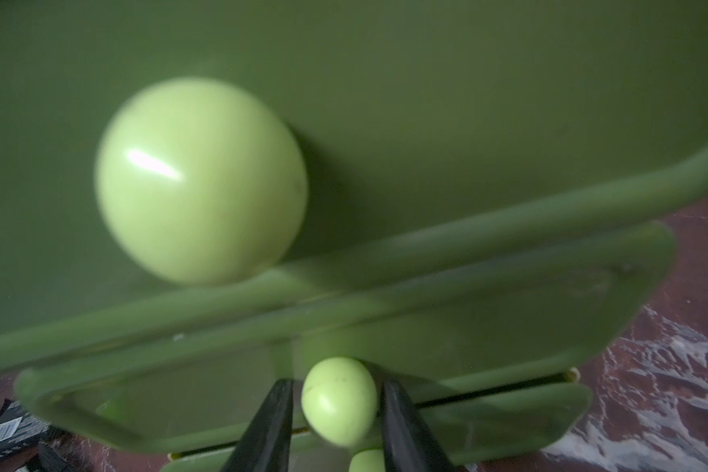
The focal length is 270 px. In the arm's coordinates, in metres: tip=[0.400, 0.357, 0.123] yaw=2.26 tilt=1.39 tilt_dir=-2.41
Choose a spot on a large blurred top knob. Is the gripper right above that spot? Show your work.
Large blurred top knob: at (201, 179)
Spot straight below the gripper: (336, 393)
Offset right in the image ≈ -0.002 m
Offset up in the image ≈ -0.012 m (as if seen from straight overhead; perspective puts the point's pixel above the landing spot)
Image right, in the arm's axes = (cos(yaw), sin(yaw)) = (cos(2.26), sin(2.26)) = (-0.636, 0.772)
Image up, in the arm's axes = (-sin(yaw), cos(yaw)) = (-0.772, -0.636)
Move = offset right × image right + offset up × image up = -0.002 × (-0.636, 0.772) + (-0.012) × (-0.772, -0.636) = (0.011, 0.006) m
New position = tip + move = (0.400, 0.357) + (0.011, 0.006) = (0.411, 0.363) m
Length of the move = √(0.011² + 0.006²) = 0.013 m
Lined up (within 0.02 m)? 0.013 < 0.02, so yes
